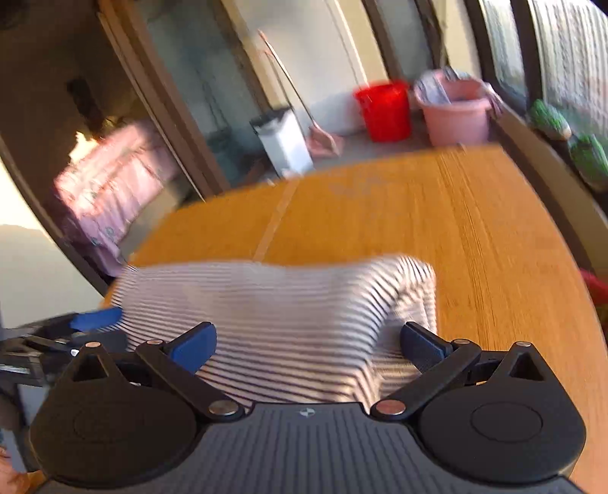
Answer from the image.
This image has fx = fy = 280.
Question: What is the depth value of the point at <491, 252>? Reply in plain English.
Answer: From where the picture was taken, the point at <491, 252> is about 7.0 in away.

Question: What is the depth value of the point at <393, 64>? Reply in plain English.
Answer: From where the picture was taken, the point at <393, 64> is about 56.6 in away.

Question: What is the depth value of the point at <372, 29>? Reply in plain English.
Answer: From where the picture was taken, the point at <372, 29> is about 50.5 in away.

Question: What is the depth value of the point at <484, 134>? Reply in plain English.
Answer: From where the picture was taken, the point at <484, 134> is about 43.1 in away.

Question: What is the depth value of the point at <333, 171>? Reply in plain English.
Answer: From where the picture was taken, the point at <333, 171> is about 13.5 in away.

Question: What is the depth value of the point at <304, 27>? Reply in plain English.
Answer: From where the picture was taken, the point at <304, 27> is about 52.7 in away.

